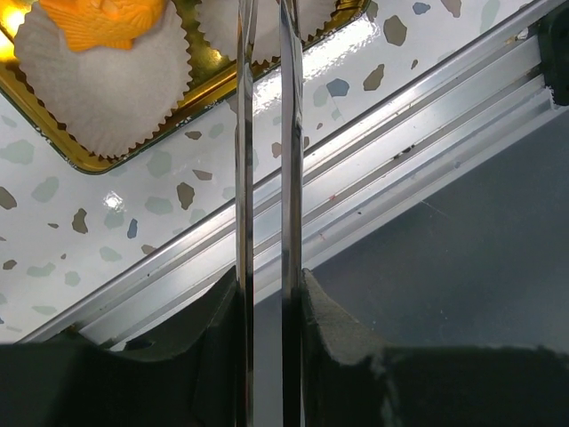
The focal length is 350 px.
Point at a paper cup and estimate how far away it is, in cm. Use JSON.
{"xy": [111, 95], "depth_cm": 19.5}
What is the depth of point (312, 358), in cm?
6.9
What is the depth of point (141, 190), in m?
0.237
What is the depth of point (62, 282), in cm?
25.6
